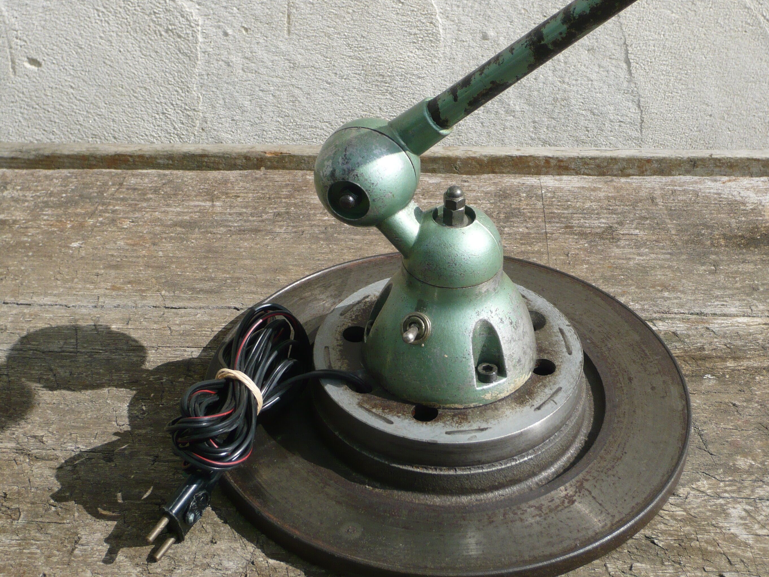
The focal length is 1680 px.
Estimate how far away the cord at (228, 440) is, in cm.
107.9
